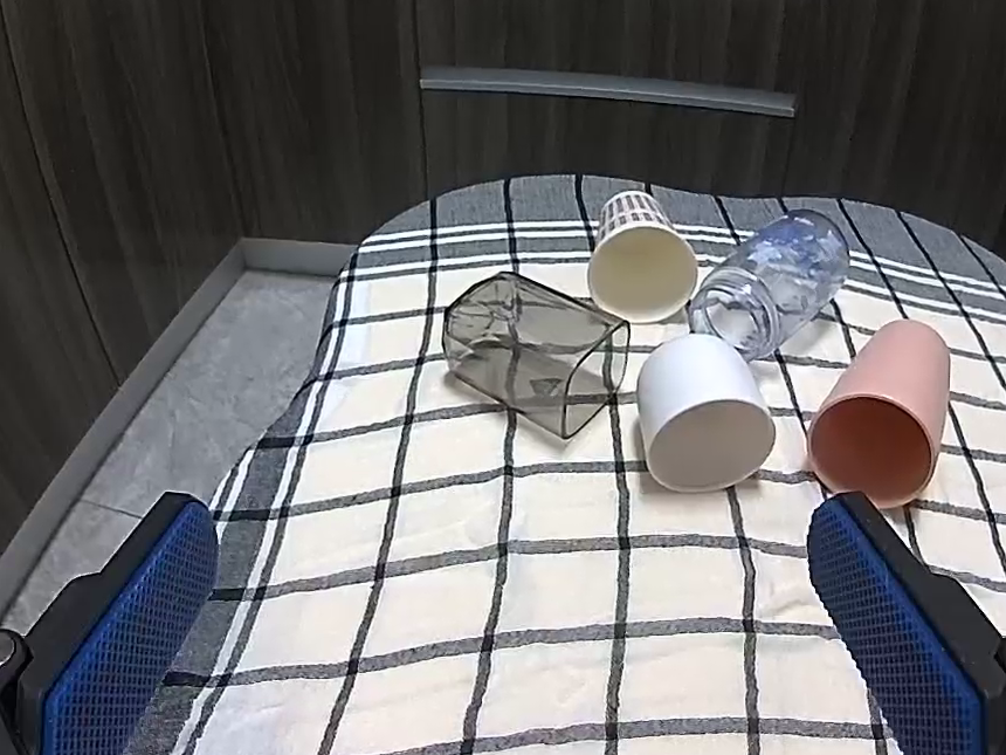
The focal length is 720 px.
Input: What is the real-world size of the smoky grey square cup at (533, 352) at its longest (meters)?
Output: roughly 0.106 m
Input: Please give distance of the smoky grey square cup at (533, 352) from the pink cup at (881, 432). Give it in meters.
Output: roughly 0.202 m
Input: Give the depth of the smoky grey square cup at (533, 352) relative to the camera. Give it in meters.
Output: roughly 0.380 m
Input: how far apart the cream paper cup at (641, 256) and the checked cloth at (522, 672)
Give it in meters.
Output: roughly 0.274 m
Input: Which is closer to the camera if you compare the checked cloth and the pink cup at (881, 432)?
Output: the checked cloth
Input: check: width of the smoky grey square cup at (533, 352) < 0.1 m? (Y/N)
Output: Y
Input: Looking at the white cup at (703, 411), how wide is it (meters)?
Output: roughly 0.063 m
